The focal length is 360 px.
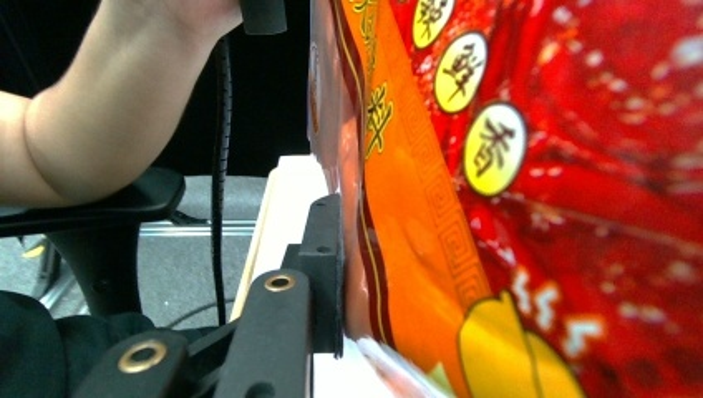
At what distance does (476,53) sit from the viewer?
2.22 inches

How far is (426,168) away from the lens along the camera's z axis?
64 millimetres

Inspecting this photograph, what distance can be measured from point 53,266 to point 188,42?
4.699ft

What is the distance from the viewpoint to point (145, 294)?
1.111 metres

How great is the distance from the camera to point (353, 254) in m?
0.089

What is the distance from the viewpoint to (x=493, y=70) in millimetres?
54

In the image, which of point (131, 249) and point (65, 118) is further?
point (131, 249)

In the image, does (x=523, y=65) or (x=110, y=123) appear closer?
(x=523, y=65)

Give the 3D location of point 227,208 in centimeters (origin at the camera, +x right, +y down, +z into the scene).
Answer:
(-49.5, 3.6, 145.3)

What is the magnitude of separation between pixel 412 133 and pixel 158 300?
1229 millimetres

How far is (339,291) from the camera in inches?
3.62

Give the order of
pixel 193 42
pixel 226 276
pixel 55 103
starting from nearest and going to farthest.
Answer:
pixel 193 42 < pixel 55 103 < pixel 226 276

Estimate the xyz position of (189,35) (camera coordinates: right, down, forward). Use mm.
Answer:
(-109, -110, 242)

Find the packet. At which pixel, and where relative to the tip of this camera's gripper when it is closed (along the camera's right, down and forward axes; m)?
(529, 206), offset (0.015, -0.006, -0.065)

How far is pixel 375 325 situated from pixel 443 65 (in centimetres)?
5.5

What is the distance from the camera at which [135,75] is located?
0.268m

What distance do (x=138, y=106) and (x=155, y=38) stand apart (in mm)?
62

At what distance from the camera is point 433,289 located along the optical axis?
62 millimetres
